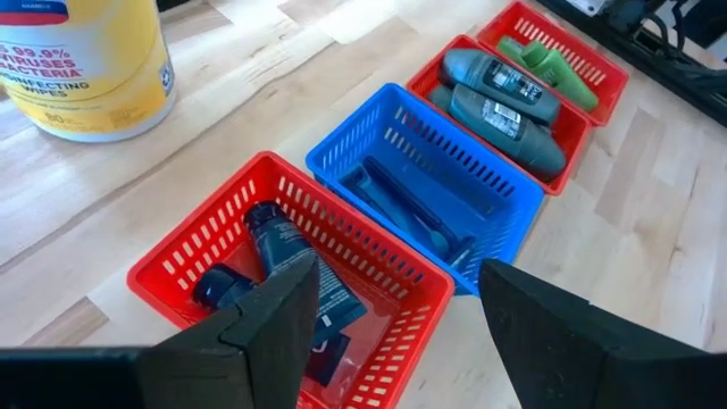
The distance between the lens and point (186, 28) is 34.9 cm.
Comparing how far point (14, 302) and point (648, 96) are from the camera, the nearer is point (14, 302).
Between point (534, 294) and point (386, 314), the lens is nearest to point (534, 294).
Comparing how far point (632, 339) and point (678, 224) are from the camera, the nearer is point (632, 339).
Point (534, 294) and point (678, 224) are 44.5 cm apart.
